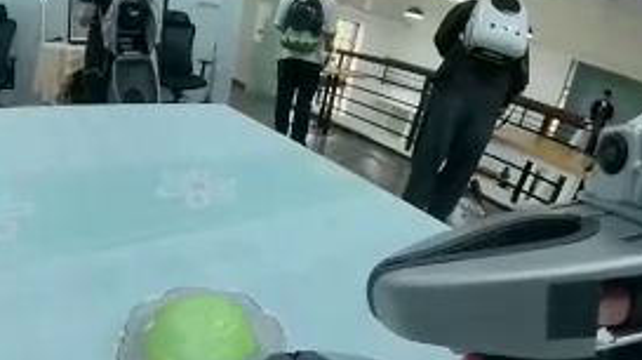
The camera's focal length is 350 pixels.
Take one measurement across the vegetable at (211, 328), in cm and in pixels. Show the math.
True size ≈ 9.8 cm
Edge pixels: (143, 344), (249, 320)
Apparent size = √((249 - 143)² + (344 - 320)²) = 109 px
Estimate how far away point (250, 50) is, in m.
5.188
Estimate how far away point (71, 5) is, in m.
2.419
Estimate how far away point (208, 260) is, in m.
0.463
